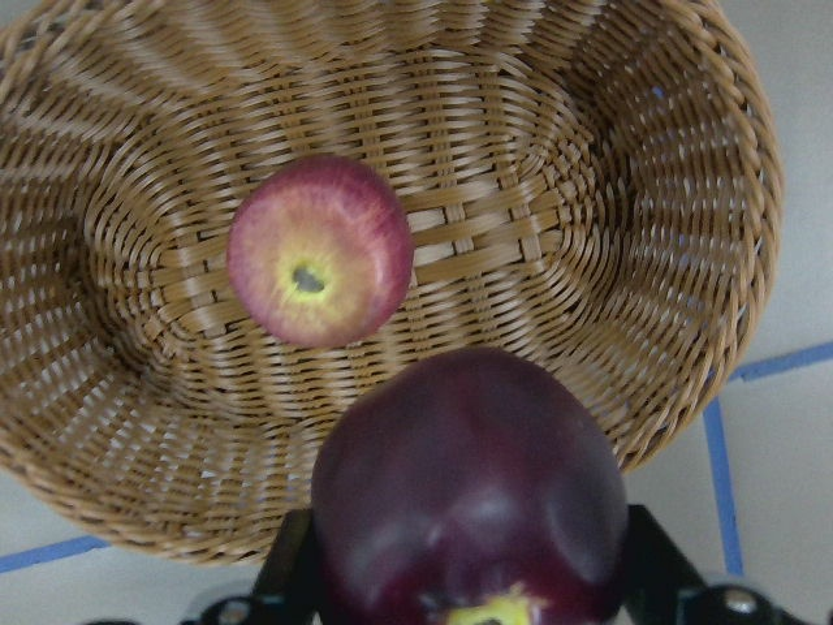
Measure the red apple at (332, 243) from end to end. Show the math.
True span ≈ 7.3 cm
Endpoints: (256, 320), (390, 186)
Apparent span = sqrt((390 - 256)^2 + (320 - 186)^2) = 190 px
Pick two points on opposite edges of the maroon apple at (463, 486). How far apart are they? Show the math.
True span ≈ 6.8 cm
Endpoints: (313, 486), (622, 486)
Apparent span = 622 - 313 = 309 px
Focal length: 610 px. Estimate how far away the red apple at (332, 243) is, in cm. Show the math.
Distance from the camera = focal length * true span / apparent span = 610 * 7.3 / 190 = 23.4 cm
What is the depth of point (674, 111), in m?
0.251
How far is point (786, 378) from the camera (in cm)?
32.7
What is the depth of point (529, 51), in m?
0.270
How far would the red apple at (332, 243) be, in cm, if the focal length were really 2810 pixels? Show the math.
Distance from the camera = focal length * true span / apparent span = 2810 * 7.3 / 190 = 108.0 cm
